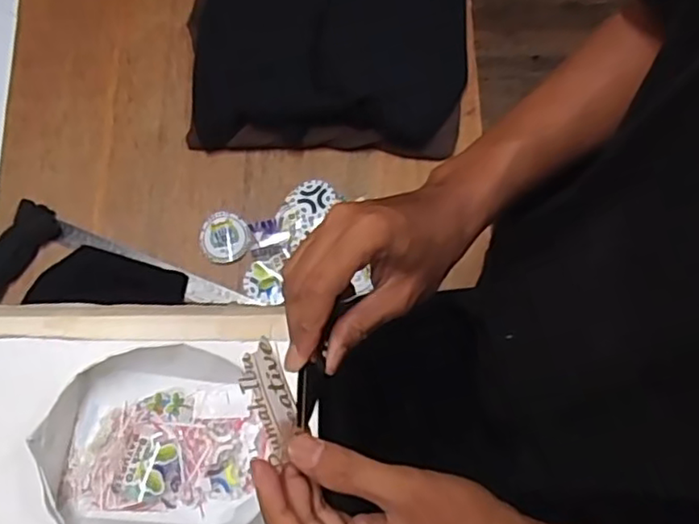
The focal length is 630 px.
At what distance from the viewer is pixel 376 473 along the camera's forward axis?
0.311 metres

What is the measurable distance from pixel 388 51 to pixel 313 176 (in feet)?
0.671

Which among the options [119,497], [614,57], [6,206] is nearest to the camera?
[614,57]

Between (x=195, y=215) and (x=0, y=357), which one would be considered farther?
(x=195, y=215)

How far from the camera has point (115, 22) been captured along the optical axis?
84.4 cm

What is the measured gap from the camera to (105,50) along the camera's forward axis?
843 mm

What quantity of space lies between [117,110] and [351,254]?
1.908 feet

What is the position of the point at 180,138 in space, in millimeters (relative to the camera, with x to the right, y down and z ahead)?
(-214, -157, 798)

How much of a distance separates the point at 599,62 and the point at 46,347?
50.9 cm

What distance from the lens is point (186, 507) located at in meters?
0.525

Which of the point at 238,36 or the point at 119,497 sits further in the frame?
the point at 238,36

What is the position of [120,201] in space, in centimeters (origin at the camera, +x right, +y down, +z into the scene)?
(-28.7, -7.6, 79.2)

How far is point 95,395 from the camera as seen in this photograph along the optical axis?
1.813ft

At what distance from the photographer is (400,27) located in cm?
85.1

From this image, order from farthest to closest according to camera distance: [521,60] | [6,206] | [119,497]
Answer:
[521,60] > [6,206] > [119,497]

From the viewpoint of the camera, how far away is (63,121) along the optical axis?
2.643 ft

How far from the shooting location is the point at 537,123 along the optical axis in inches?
16.83

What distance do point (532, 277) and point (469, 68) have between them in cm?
45.1

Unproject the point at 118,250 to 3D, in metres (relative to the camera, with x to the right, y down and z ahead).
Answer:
(-0.277, -0.014, 0.759)

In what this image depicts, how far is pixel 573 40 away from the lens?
1.723m

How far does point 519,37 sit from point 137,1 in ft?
3.887

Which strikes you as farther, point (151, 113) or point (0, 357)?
point (151, 113)

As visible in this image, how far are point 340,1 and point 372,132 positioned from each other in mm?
202
